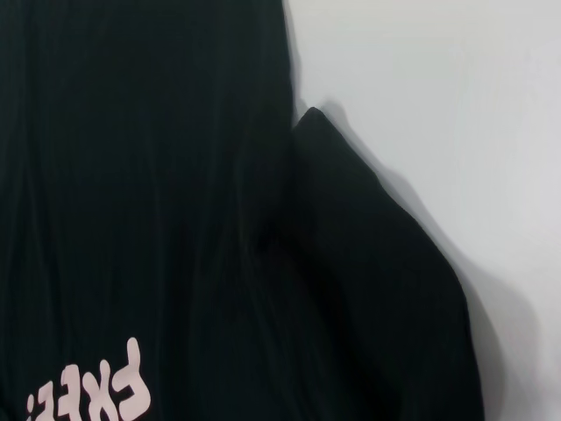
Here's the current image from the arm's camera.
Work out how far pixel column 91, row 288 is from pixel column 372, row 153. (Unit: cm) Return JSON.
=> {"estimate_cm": 24.0}
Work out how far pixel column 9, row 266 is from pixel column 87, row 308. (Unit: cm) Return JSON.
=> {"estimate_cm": 14.6}
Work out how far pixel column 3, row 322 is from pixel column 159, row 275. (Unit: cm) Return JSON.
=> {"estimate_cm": 23.9}
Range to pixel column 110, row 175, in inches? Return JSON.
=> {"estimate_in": 14.8}
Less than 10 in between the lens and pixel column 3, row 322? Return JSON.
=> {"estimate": false}
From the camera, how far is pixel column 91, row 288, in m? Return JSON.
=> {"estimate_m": 0.378}
